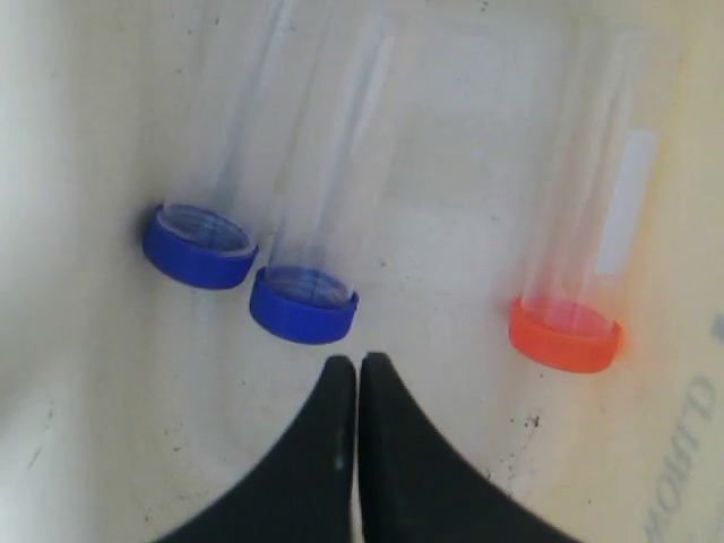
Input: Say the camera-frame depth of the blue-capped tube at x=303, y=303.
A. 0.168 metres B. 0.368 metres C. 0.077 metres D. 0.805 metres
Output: A
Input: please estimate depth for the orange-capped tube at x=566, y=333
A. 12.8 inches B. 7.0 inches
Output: B
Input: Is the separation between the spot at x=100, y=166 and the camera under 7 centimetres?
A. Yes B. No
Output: B
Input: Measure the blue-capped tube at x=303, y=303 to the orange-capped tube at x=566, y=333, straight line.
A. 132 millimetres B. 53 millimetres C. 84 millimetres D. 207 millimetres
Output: C
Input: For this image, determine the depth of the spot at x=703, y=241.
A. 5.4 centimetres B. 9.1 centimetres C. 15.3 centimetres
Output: C
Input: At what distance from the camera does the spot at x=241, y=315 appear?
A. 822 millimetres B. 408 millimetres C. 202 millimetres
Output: C
